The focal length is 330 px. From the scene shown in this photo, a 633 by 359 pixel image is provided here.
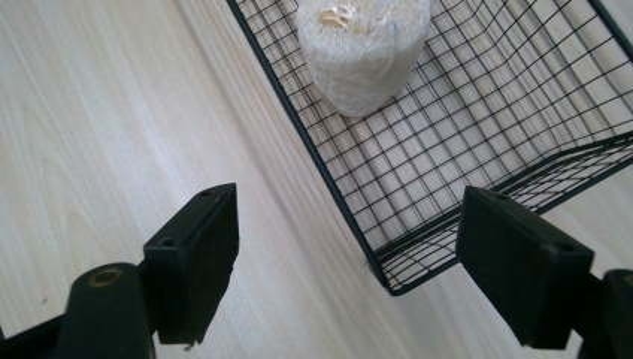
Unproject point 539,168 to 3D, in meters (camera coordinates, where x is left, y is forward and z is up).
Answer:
(-0.145, 0.209, 0.007)

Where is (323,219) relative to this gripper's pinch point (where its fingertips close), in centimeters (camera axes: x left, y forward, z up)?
(0.4, 9.9, -1.9)

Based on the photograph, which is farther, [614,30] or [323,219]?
[323,219]

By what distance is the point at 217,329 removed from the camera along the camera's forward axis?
0.205 meters

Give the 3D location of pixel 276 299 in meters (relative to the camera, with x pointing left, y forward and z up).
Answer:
(0.025, 0.206, -0.077)

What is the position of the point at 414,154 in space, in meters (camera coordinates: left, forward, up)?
(-0.065, 0.213, 0.016)

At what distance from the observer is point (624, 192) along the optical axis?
20.4 cm

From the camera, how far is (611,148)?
0.587 feet

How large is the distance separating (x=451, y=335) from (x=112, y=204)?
235 mm

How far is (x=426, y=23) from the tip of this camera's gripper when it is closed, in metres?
0.087

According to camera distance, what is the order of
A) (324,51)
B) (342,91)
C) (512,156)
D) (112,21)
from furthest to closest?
(112,21), (512,156), (342,91), (324,51)

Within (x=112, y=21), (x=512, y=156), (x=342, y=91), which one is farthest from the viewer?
(x=112, y=21)

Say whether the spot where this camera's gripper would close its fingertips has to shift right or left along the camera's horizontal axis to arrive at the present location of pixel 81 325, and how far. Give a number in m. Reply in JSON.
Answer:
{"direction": "left", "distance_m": 0.046}

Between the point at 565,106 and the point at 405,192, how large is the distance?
12.1cm

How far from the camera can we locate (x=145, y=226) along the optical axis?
0.215 metres

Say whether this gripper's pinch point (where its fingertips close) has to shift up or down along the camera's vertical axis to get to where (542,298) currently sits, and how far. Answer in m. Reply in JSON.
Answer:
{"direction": "down", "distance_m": 0.017}

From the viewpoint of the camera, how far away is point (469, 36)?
0.222 m

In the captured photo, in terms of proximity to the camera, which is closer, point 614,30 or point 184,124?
point 614,30

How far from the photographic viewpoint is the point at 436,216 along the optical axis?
209mm

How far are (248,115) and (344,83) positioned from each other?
88mm

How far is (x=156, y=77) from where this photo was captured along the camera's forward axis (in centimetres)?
22.7

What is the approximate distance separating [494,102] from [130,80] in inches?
9.89

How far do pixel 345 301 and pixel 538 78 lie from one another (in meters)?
0.195

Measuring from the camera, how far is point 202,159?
8.62 inches

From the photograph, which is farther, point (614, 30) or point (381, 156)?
point (381, 156)

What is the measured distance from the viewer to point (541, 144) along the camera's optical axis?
211 mm

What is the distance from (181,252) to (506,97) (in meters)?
0.226
